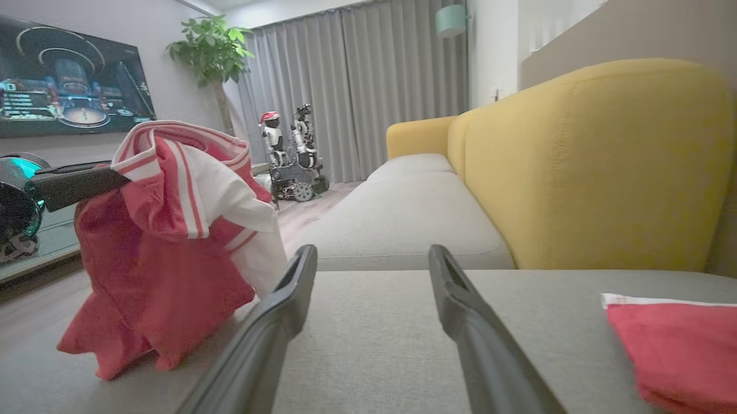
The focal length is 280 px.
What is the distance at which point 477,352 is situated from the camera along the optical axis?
0.218 feet

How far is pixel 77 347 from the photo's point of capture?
10.56 inches

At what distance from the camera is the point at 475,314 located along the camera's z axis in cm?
7.4

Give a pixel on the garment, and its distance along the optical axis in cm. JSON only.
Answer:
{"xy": [166, 258], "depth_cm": 26.6}

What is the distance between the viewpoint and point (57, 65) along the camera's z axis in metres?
1.779

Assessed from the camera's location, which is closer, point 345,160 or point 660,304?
point 660,304

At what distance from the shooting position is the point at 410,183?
1.254 metres

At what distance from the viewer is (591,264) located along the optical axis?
20.10 inches

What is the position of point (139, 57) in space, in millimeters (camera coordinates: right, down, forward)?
(-2009, -1510, 2385)

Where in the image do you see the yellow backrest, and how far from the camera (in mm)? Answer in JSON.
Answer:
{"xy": [587, 166], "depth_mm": 463}

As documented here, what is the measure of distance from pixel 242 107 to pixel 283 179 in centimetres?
154.4

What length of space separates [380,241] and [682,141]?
1.826ft

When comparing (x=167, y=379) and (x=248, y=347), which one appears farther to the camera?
(x=167, y=379)

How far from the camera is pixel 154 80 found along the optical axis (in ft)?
8.467

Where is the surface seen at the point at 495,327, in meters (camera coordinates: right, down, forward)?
(0.031, 0.024, 0.070)

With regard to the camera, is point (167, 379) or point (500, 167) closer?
point (167, 379)

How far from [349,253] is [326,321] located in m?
0.324

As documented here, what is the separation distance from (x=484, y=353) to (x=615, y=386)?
0.832ft

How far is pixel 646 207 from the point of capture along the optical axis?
1.510 feet
